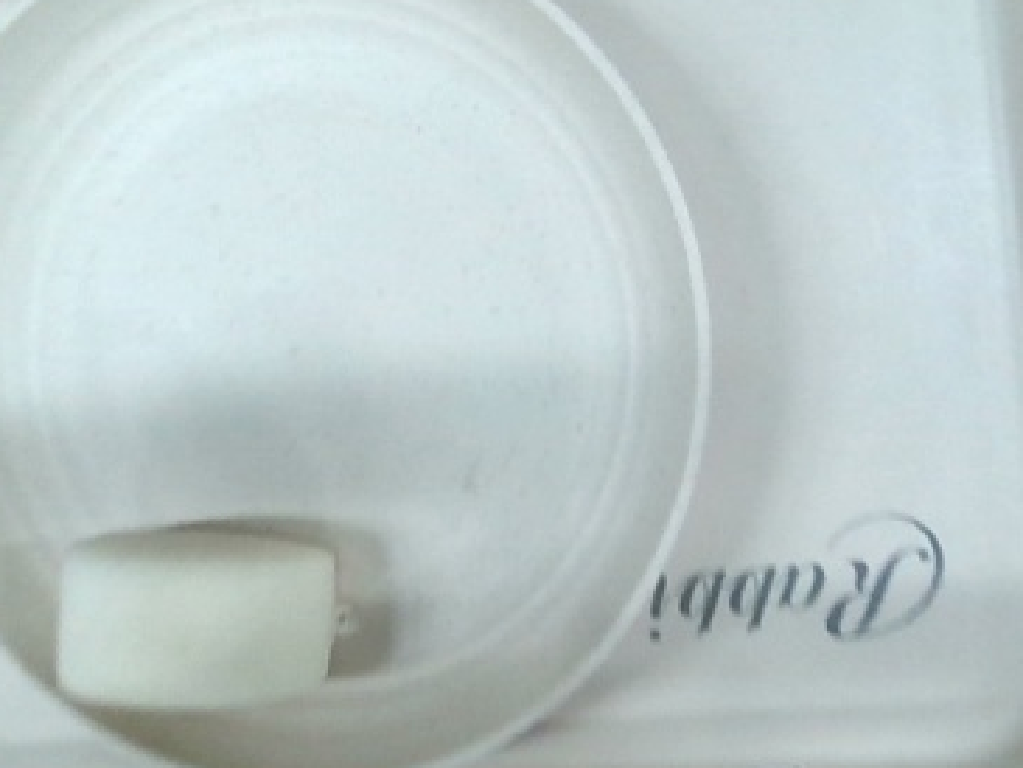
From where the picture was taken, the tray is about 231 mm away.
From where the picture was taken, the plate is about 263 mm away.
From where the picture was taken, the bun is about 249 mm away.
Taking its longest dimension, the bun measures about 66 mm.
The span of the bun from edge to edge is 44 mm.
